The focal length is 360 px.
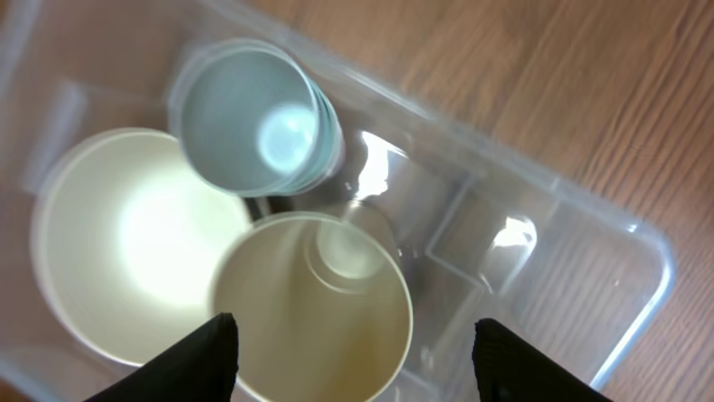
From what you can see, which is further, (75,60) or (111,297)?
(75,60)

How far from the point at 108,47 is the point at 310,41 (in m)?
0.206

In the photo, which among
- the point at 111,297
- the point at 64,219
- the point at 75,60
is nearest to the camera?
the point at 64,219

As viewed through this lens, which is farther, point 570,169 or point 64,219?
point 570,169

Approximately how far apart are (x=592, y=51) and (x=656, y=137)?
86mm

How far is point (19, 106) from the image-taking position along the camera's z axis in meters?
0.369

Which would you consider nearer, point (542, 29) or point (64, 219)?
point (64, 219)

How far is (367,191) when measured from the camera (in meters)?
0.326

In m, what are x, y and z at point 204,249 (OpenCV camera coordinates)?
(-0.138, 0.042, 0.324)

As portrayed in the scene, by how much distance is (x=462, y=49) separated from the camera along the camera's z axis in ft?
1.005

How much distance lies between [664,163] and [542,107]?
0.106 meters

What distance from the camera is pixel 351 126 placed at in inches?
12.76

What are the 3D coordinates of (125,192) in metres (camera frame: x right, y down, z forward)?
(-0.192, -0.008, 0.297)

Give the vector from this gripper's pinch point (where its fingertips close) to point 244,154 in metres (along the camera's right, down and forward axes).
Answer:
(-0.074, -0.065, 0.145)

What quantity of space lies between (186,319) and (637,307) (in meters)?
0.380

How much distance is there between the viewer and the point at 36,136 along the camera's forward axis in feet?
0.975

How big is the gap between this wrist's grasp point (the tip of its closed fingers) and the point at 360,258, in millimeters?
229

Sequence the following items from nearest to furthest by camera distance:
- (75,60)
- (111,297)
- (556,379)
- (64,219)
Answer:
1. (556,379)
2. (64,219)
3. (111,297)
4. (75,60)

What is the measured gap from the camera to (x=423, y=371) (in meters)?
0.330

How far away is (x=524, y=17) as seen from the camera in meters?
0.297

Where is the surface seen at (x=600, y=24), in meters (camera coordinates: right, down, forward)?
(0.195, -0.144, 0.289)

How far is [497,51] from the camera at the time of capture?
30.2cm

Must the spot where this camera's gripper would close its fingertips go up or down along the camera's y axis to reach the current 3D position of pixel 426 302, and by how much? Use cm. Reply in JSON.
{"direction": "down", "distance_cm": 5.6}

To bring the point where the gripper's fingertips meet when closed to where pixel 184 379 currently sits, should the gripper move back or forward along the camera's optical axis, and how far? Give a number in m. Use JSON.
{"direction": "back", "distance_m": 0.028}

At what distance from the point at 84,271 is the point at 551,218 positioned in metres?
0.382

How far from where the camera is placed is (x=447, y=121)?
312 millimetres

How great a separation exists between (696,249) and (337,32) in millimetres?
349
